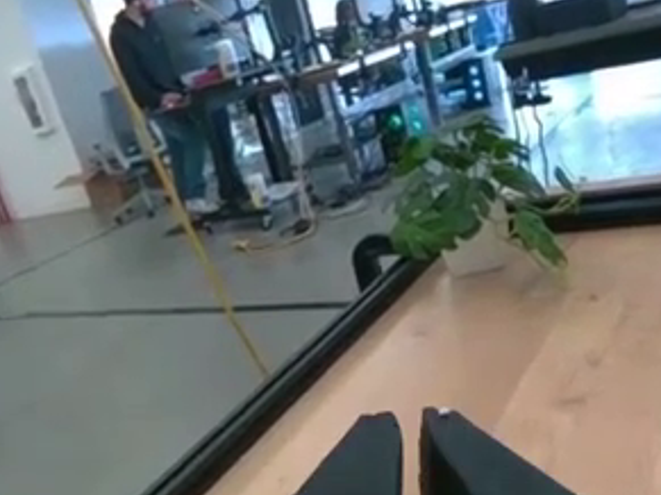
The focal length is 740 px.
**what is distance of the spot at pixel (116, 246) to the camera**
4.54 m

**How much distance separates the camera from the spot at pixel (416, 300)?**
0.63 m

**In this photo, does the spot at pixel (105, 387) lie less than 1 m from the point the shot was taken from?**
no

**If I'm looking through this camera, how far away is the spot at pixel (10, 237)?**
4.93 m

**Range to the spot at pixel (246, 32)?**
3.89 m

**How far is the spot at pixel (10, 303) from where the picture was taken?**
3.91 m

